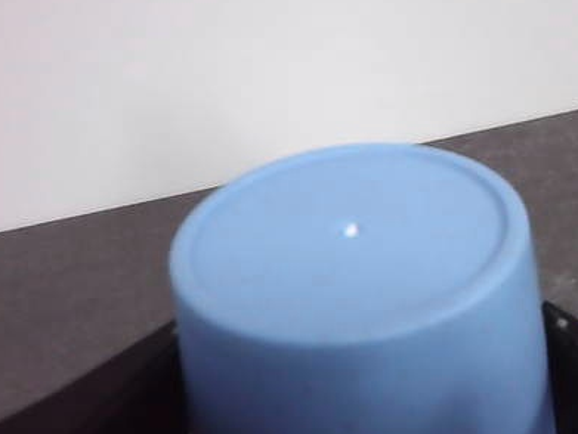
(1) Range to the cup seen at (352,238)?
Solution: about 0.100 meters
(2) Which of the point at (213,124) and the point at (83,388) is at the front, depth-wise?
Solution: the point at (83,388)
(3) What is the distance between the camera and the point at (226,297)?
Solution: about 0.095 meters
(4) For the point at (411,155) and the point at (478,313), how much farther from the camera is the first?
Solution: about 0.026 meters
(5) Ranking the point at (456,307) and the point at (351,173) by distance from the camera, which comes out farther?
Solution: the point at (351,173)
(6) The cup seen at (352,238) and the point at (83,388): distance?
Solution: about 0.044 meters
